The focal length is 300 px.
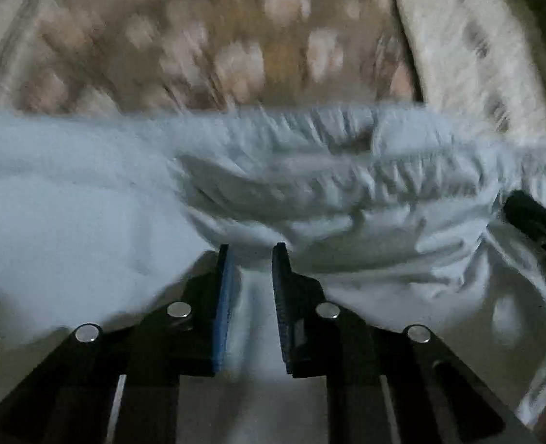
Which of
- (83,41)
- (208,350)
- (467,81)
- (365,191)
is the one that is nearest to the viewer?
(208,350)

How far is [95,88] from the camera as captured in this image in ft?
0.668

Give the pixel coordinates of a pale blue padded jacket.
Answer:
[298, 181]

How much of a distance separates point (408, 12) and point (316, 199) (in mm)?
268

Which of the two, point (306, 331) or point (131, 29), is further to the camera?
point (131, 29)

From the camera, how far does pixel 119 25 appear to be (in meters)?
0.206

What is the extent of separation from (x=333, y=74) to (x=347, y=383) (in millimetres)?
239

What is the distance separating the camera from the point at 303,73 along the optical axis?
0.744ft

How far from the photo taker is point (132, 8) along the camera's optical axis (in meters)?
0.207

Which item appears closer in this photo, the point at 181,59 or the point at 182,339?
the point at 182,339

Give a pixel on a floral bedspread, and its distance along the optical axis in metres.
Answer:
(211, 16), 0.217 metres

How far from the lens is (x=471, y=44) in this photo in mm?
265

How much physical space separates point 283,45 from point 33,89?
23.6 centimetres

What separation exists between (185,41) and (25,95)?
0.541ft

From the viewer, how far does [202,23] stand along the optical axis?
216mm

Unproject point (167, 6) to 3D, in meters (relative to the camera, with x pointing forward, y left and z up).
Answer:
(0.212, 0.094, 0.195)

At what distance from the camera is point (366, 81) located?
0.777ft

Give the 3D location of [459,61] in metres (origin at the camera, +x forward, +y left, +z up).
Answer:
(0.258, -0.217, 0.172)

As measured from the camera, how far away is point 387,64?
24.1 centimetres
